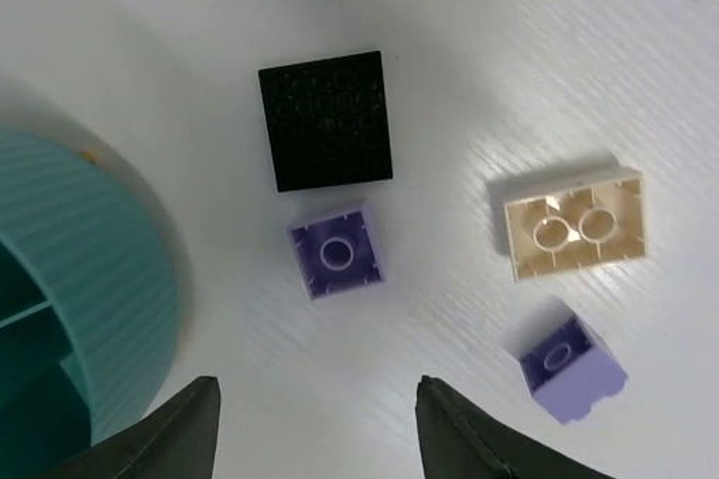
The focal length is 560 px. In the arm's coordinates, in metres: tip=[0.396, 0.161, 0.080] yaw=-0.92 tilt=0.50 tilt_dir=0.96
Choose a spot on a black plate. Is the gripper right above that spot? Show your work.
Black plate: at (327, 119)
Spot straight below the gripper: (349, 288)
Error right in the picture ≈ -0.012 m
Error up in the picture ≈ 0.063 m
Picture right, in the arm's axes = (cos(yaw), sin(yaw)) = (cos(-0.92), sin(-0.92)) = (0.606, -0.796)
Picture up, in the arm's axes = (-sin(yaw), cos(yaw)) = (0.796, 0.606)
Move = error right × picture right + error up × picture up = -0.012 × (0.606, -0.796) + 0.063 × (0.796, 0.606) = (0.043, 0.048) m
Goal = tip + move = (0.396, 0.161) + (0.043, 0.048) = (0.439, 0.209) m
Distance to move = √(0.043² + 0.048²) = 0.064 m
Lined up (within 0.02 m)? 0.064 ≥ 0.02, so no
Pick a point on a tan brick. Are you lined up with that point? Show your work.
Tan brick: at (571, 223)
Spot straight below the gripper: (349, 288)
Error right in the picture ≈ 0.081 m
Error up in the picture ≈ 0.029 m
Picture right, in the arm's axes = (cos(yaw), sin(yaw)) = (cos(-0.92), sin(-0.92)) = (0.606, -0.796)
Picture up, in the arm's axes = (-sin(yaw), cos(yaw)) = (0.796, 0.606)
Move = error right × picture right + error up × picture up = 0.081 × (0.606, -0.796) + 0.029 × (0.796, 0.606) = (0.072, -0.047) m
Goal = tip + move = (0.396, 0.161) + (0.072, -0.047) = (0.468, 0.114) m
Distance to move = √(0.072² + (-0.047)²) = 0.086 m
Lined up (within 0.02 m)? 0.086 ≥ 0.02, so no
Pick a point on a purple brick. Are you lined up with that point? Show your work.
Purple brick: at (338, 253)
Spot straight below the gripper: (349, 288)
Error right in the picture ≈ -0.005 m
Error up in the picture ≈ 0.014 m
Picture right, in the arm's axes = (cos(yaw), sin(yaw)) = (cos(-0.92), sin(-0.92)) = (0.606, -0.796)
Picture up, in the arm's axes = (-sin(yaw), cos(yaw)) = (0.796, 0.606)
Move = error right × picture right + error up × picture up = -0.005 × (0.606, -0.796) + 0.014 × (0.796, 0.606) = (0.008, 0.012) m
Goal = tip + move = (0.396, 0.161) + (0.008, 0.012) = (0.404, 0.173) m
Distance to move = √(0.008² + 0.012²) = 0.014 m
Lined up (within 0.02 m)? 0.014 < 0.02, so yes
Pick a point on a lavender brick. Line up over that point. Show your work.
Lavender brick: at (564, 368)
Spot straight below the gripper: (349, 288)
Error right in the picture ≈ 0.085 m
Error up in the picture ≈ -0.027 m
Picture right, in the arm's axes = (cos(yaw), sin(yaw)) = (cos(-0.92), sin(-0.92)) = (0.606, -0.796)
Picture up, in the arm's axes = (-sin(yaw), cos(yaw)) = (0.796, 0.606)
Move = error right × picture right + error up × picture up = 0.085 × (0.606, -0.796) + (-0.027) × (0.796, 0.606) = (0.030, -0.084) m
Goal = tip + move = (0.396, 0.161) + (0.030, -0.084) = (0.426, 0.077) m
Distance to move = √(0.030² + (-0.084)²) = 0.089 m
Lined up before the move (within 0.02 m)? 0.089 ≥ 0.02, so no
